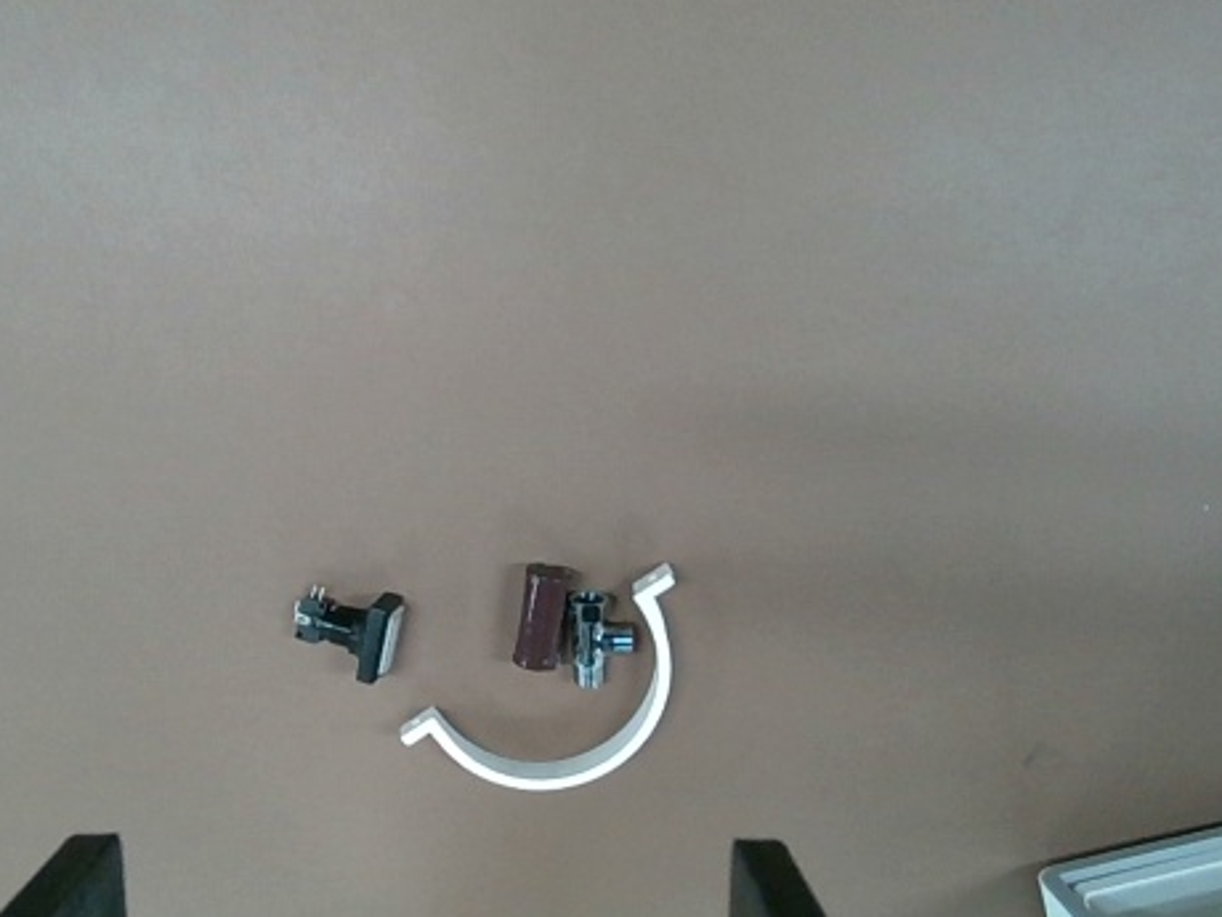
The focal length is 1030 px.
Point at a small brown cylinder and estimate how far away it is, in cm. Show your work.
Pixel: (545, 578)
Opposite edges: (534, 671), (552, 563)
Size in the image = sqrt((552 - 534)**2 + (671 - 563)**2) = 109 px
Real size ~ 6.7 cm
Distance = focal length * real size / size in the image = 1030 * 6.7 / 109 = 63.3 cm
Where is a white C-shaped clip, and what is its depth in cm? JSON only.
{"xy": [564, 774], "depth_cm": 65.5}
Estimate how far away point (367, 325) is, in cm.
61.0
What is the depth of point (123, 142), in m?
0.59
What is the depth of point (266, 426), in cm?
62.7
